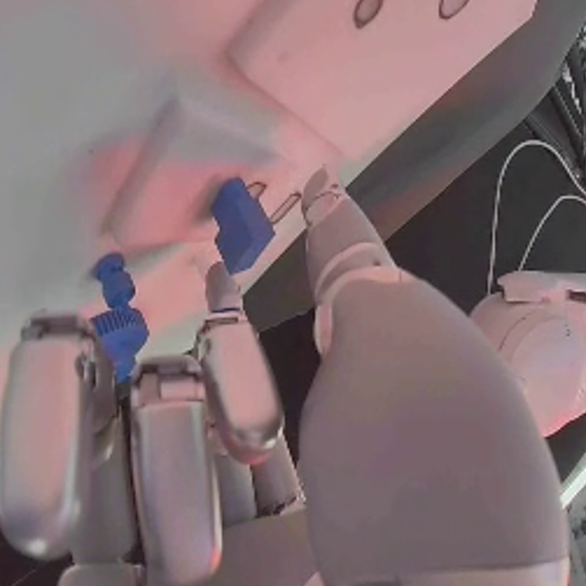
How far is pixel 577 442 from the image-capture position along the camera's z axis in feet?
2.754

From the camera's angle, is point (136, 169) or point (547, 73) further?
point (547, 73)

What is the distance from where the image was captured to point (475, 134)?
34.9cm

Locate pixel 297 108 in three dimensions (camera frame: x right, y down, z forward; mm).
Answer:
(1, -57, 114)

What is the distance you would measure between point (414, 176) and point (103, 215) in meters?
0.330

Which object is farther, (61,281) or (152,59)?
(61,281)

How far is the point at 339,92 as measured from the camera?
0.120m

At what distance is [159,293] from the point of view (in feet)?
0.590

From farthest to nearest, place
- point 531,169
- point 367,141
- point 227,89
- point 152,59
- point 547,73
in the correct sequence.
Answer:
point 531,169 → point 547,73 → point 367,141 → point 227,89 → point 152,59

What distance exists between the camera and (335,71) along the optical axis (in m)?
0.108

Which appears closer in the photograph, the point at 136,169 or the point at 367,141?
the point at 136,169

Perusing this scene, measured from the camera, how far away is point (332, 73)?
10.8cm

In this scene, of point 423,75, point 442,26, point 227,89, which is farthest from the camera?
point 423,75

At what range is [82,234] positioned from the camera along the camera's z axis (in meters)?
0.099

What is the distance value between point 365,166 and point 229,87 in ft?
0.500

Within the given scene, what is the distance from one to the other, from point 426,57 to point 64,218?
6.44 inches

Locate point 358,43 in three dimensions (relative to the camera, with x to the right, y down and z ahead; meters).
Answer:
(0.023, -0.073, 0.100)

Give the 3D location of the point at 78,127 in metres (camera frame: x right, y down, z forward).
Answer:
(-0.056, -0.035, 0.068)

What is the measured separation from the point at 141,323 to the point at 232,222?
0.089m

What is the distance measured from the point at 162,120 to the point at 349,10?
0.208 feet

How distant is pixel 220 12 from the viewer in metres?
0.069

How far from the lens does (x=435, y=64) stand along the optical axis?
14.3 cm

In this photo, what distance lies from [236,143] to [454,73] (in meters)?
0.150
